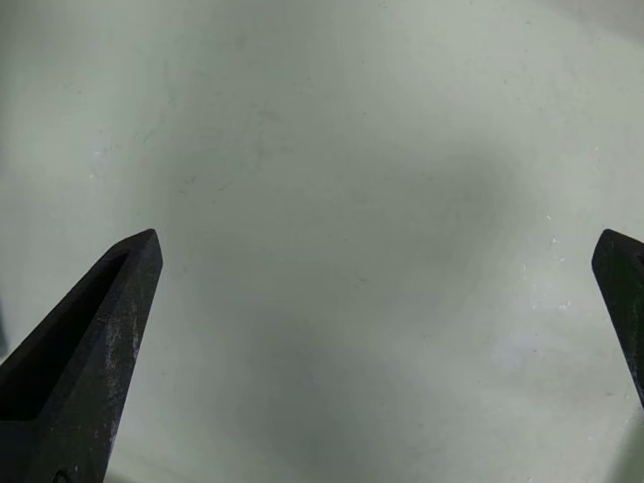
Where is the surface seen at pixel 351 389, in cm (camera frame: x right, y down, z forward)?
(1.1, 5.3, 20.2)

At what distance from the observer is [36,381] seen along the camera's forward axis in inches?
3.11

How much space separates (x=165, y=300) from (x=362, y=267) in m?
0.074

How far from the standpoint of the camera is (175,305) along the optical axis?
0.688 feet

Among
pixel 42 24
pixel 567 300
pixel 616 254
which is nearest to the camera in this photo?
pixel 616 254

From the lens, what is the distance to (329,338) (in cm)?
20.4

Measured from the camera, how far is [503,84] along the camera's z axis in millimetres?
203

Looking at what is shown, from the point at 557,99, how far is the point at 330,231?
0.092 m

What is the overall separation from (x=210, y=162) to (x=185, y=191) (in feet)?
0.046

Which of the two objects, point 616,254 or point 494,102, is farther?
point 494,102

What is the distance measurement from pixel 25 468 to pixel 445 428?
162mm

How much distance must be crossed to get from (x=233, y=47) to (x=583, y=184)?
0.135 meters

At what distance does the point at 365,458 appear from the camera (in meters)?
0.200

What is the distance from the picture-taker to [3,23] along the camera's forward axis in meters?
0.222

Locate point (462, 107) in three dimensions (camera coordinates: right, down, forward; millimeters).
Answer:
(50, -47, 204)

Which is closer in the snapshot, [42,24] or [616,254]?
[616,254]

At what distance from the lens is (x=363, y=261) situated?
8.03 inches

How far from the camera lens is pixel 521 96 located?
0.202m

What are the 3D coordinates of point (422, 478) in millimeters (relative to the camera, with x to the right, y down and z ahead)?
(36, 85, 198)

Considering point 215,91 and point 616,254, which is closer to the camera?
point 616,254

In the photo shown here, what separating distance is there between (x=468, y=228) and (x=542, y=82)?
0.188 feet

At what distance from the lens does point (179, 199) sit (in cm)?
21.2

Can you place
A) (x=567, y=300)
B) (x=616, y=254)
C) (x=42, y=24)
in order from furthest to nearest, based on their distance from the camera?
(x=42, y=24), (x=567, y=300), (x=616, y=254)
